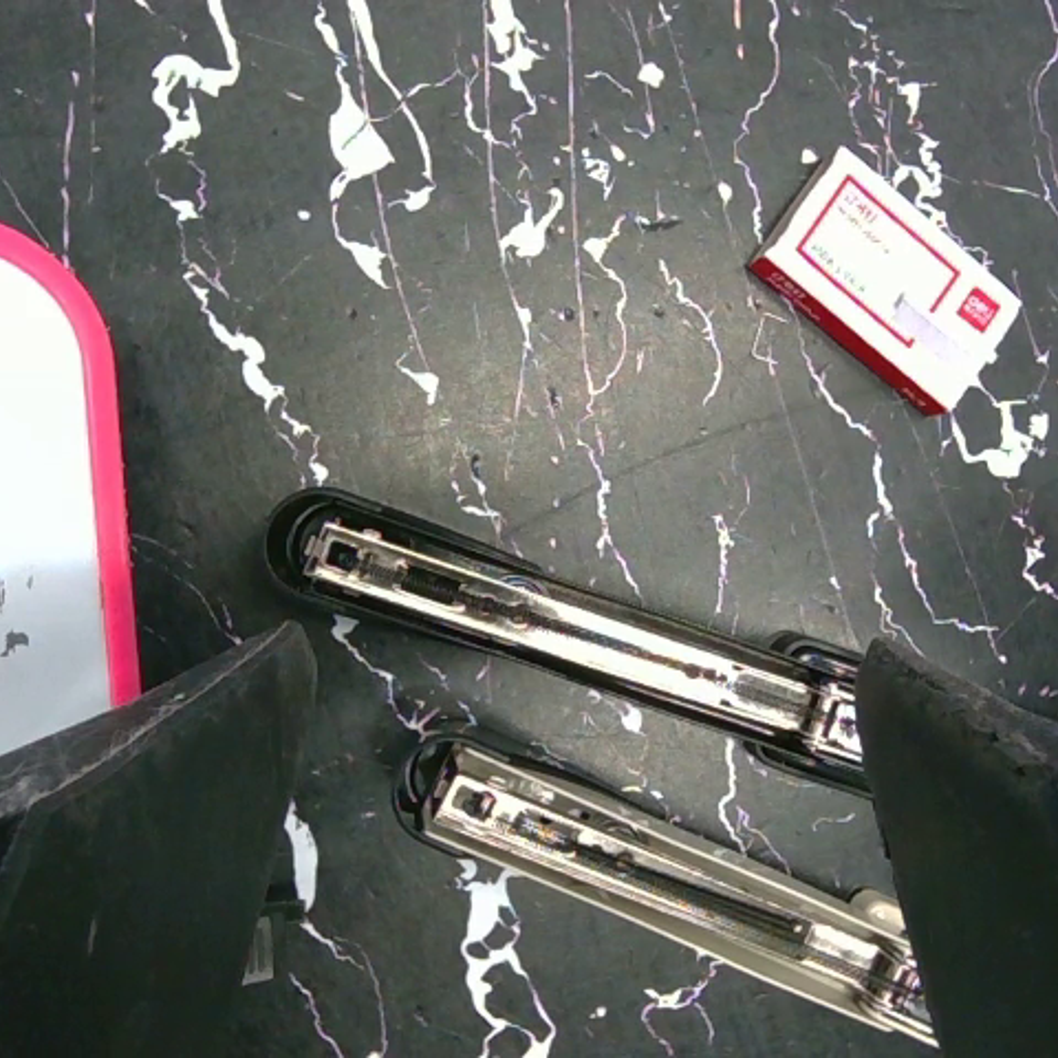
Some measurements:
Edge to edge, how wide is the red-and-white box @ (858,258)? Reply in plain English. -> Measured across, the red-and-white box @ (858,258) comes to 4.1 centimetres.
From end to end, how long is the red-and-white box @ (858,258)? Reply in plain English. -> A ruler laid along the red-and-white box @ (858,258) would read about 6.9 centimetres.
